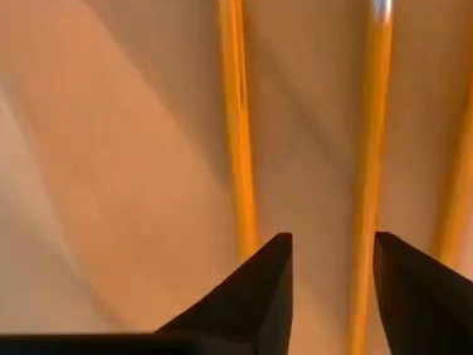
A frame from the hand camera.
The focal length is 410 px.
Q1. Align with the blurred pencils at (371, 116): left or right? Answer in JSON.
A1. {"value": "right"}

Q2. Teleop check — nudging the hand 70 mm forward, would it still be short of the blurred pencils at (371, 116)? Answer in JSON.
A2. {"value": false}

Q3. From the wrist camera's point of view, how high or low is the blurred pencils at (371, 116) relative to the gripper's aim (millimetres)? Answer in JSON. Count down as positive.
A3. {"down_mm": -29}

